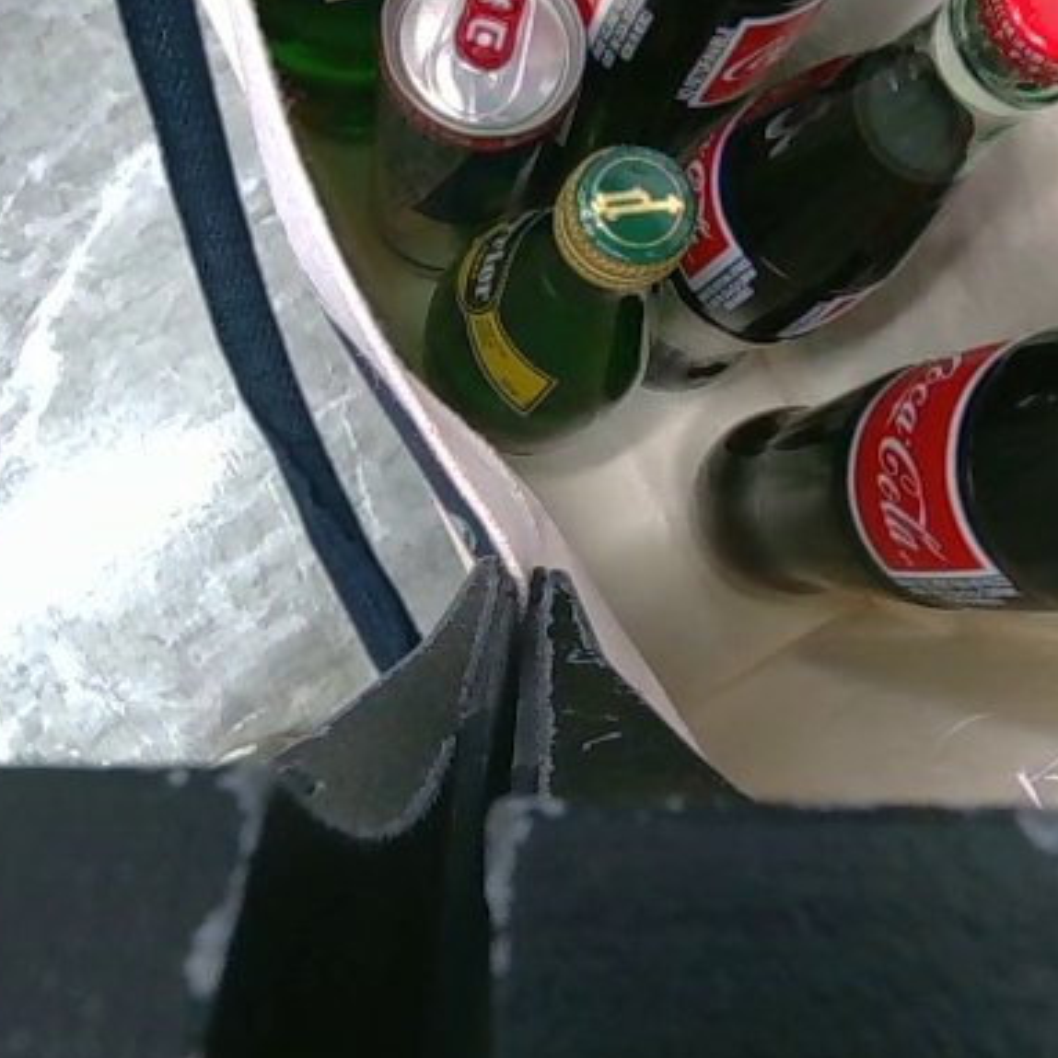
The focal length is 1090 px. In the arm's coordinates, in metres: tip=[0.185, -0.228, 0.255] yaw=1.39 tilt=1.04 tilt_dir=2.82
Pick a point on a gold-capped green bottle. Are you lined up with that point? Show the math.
Gold-capped green bottle: at (537, 316)
Spot straight below the gripper: (405, 605)
Error right in the picture ≈ 0.019 m
Error up in the picture ≈ 0.069 m
Picture right, in the arm's axes = (cos(yaw), sin(yaw)) = (cos(1.39), sin(1.39)) = (0.180, 0.984)
Picture up, in the arm's axes = (-sin(yaw), cos(yaw)) = (-0.984, 0.180)
Move = error right × picture right + error up × picture up = 0.019 × (0.180, 0.984) + 0.069 × (-0.984, 0.180) = (-0.064, 0.031) m
New position = tip + move = (0.185, -0.228) + (-0.064, 0.031) = (0.121, -0.197) m
Distance to move = √((-0.064)² + 0.031²) = 0.071 m
Lined up (within 0.02 m)? 0.071 ≥ 0.02, so no
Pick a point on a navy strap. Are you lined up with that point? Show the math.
Navy strap: at (225, 241)
Spot straight below the gripper: (405, 605)
Error right in the picture ≈ -0.068 m
Error up in the picture ≈ 0.126 m
Picture right, in the arm's axes = (cos(yaw), sin(yaw)) = (cos(1.39), sin(1.39)) = (0.180, 0.984)
Picture up, in the arm's axes = (-sin(yaw), cos(yaw)) = (-0.984, 0.180)
Move = error right × picture right + error up × picture up = -0.068 × (0.180, 0.984) + 0.126 × (-0.984, 0.180) = (-0.136, -0.044) m
New position = tip + move = (0.185, -0.228) + (-0.136, -0.044) = (0.049, -0.272) m
Distance to move = √((-0.136)² + (-0.044)²) = 0.143 m
Lined up (within 0.02 m)? 0.143 ≥ 0.02, so no
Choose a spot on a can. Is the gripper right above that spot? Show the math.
Can: at (482, 29)
Spot straight below the gripper: (405, 605)
Error right in the picture ≈ 0.004 m
Error up in the picture ≈ 0.141 m
Picture right, in the arm's axes = (cos(yaw), sin(yaw)) = (cos(1.39), sin(1.39)) = (0.180, 0.984)
Picture up, in the arm's axes = (-sin(yaw), cos(yaw)) = (-0.984, 0.180)
Move = error right × picture right + error up × picture up = 0.004 × (0.180, 0.984) + 0.141 × (-0.984, 0.180) = (-0.138, 0.029) m
New position = tip + move = (0.185, -0.228) + (-0.138, 0.029) = (0.047, -0.199) m
Distance to move = √((-0.138)² + 0.029²) = 0.141 m
Lined up (within 0.02 m)? 0.141 ≥ 0.02, so no
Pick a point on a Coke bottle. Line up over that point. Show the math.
Coke bottle: at (827, 178)
Spot straight below the gripper: (405, 605)
Error right in the picture ≈ 0.075 m
Error up in the picture ≈ 0.091 m
Picture right, in the arm's axes = (cos(yaw), sin(yaw)) = (cos(1.39), sin(1.39)) = (0.180, 0.984)
Picture up, in the arm's axes = (-sin(yaw), cos(yaw)) = (-0.984, 0.180)
Move = error right × picture right + error up × picture up = 0.075 × (0.180, 0.984) + 0.091 × (-0.984, 0.180) = (-0.076, 0.090) m
New position = tip + move = (0.185, -0.228) + (-0.076, 0.090) = (0.109, -0.138) m
Distance to move = √((-0.076)² + 0.090²) = 0.118 m
Lined up already (within 0.02 m)? 0.118 ≥ 0.02, so no
